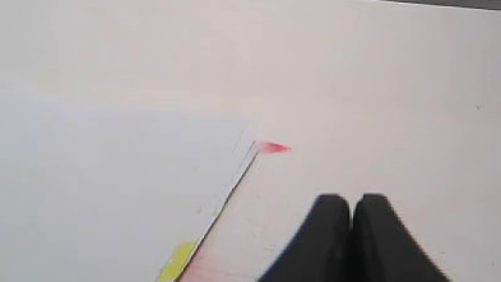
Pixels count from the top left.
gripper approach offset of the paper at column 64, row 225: 0.235 m
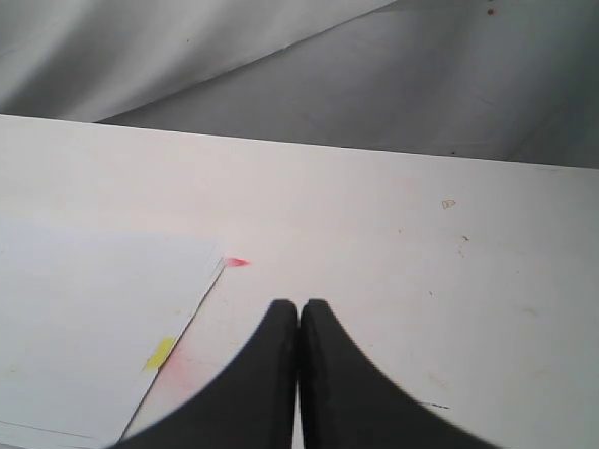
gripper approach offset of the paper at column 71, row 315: 0.245 m
